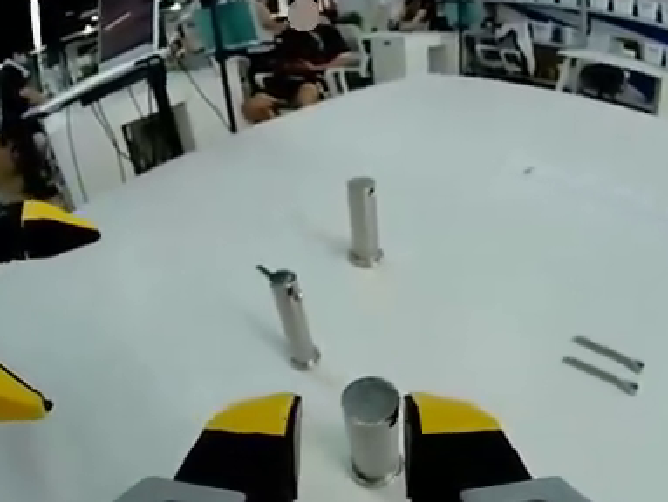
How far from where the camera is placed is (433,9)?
11.568 ft

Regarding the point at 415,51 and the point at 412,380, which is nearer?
the point at 412,380

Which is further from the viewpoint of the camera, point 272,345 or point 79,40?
point 79,40

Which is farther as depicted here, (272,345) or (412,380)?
(272,345)

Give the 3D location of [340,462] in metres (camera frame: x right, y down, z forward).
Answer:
(0.003, 0.101, 0.156)

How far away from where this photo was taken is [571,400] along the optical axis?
6.25 inches

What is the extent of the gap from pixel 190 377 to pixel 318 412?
8.2 cm

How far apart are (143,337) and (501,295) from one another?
0.823 ft

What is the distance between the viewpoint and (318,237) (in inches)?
12.47

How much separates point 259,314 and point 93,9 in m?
5.417

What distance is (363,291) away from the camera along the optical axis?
25.4 centimetres

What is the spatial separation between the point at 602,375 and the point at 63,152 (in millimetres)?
2173

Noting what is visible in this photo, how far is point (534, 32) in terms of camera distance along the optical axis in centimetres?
375.8

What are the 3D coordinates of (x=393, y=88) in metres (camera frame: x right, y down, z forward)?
(0.144, -0.393, 0.824)

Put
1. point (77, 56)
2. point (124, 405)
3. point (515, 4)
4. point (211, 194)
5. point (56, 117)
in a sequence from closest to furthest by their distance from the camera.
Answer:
point (124, 405)
point (211, 194)
point (56, 117)
point (77, 56)
point (515, 4)

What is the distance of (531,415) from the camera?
6.24 inches

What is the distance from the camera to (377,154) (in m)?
0.464

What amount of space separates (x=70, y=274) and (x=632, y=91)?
4.462 metres

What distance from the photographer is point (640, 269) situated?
0.740 feet

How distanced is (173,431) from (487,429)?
0.558 feet

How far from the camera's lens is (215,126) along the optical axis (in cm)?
204.9

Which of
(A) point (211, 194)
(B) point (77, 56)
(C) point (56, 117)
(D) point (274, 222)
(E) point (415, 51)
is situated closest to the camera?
(D) point (274, 222)

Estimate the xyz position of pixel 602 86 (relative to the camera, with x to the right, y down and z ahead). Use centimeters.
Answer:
(266.5, -158.5, 266.4)
